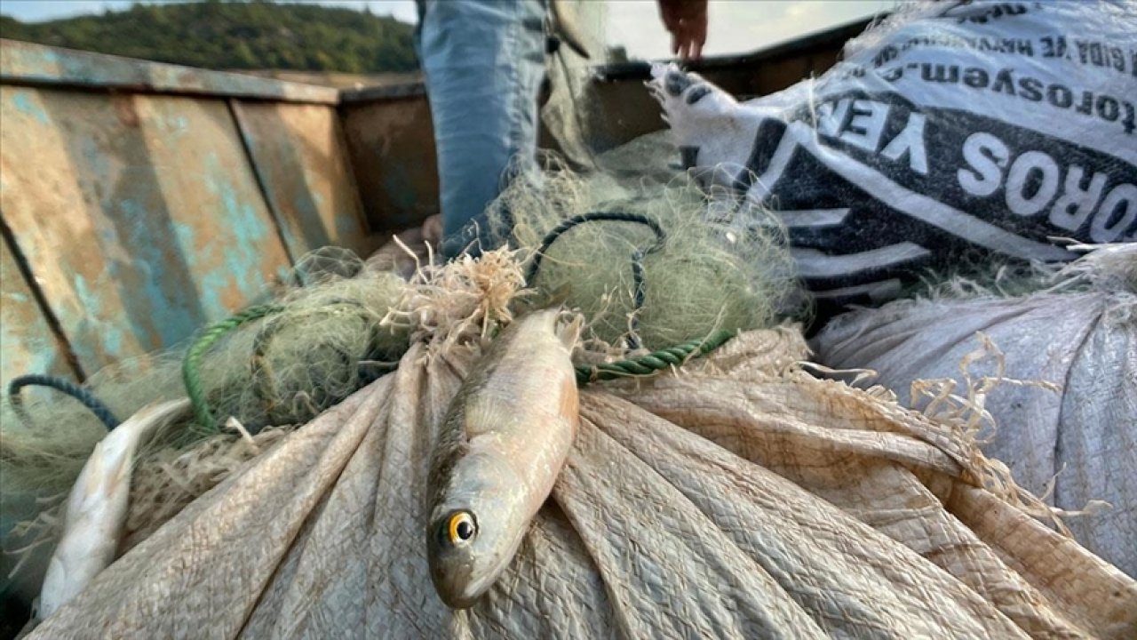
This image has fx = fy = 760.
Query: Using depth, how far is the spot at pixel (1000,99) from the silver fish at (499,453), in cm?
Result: About 57.5cm.
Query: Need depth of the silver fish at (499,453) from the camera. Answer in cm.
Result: About 42.9cm.
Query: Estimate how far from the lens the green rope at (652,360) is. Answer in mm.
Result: About 560mm.
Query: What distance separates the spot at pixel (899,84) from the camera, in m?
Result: About 0.717m.
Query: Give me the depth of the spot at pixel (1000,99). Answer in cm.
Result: About 68.9cm.
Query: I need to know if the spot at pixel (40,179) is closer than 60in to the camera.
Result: Yes.
